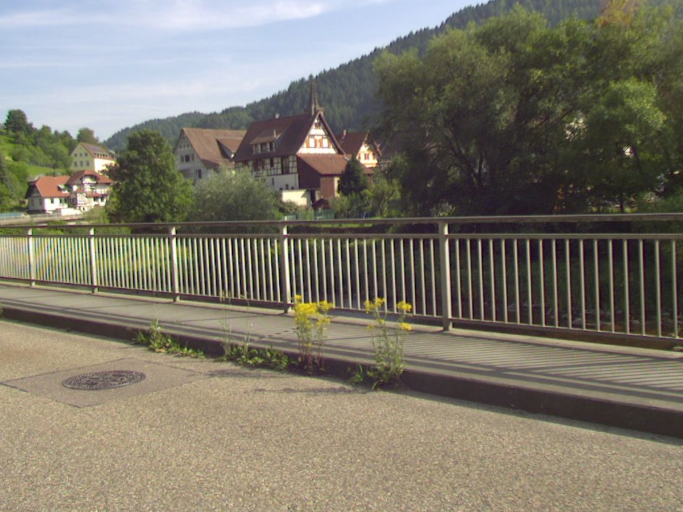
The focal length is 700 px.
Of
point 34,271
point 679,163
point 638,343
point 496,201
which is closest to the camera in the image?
point 638,343

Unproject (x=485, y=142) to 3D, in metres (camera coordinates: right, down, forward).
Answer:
(8.80, -6.82, 43.50)

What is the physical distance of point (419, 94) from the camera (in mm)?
45801

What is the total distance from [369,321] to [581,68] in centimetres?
4141

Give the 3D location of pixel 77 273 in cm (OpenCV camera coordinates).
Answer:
(-465, 30, 1216)

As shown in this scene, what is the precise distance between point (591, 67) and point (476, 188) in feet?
36.3

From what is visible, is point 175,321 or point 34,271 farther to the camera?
point 34,271

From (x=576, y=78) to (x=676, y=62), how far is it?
564 cm

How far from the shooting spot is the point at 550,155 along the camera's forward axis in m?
42.3

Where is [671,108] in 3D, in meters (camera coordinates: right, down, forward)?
(17.58, -7.68, 38.25)

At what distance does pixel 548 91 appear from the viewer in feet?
151

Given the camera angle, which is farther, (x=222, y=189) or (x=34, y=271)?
(x=222, y=189)

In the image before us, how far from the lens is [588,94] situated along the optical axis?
148 ft

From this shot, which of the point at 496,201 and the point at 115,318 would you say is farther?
the point at 496,201

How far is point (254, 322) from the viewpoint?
859cm

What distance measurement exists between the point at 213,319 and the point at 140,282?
9.27ft

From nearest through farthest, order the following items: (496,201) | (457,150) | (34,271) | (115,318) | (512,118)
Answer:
(115,318) → (34,271) → (512,118) → (496,201) → (457,150)

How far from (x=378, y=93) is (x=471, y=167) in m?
8.66

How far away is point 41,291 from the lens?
13028 mm

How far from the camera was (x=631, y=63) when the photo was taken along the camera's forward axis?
42343 millimetres

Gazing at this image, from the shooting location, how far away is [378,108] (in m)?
51.8

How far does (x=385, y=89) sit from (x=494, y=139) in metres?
10.3

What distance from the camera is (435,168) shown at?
51737mm
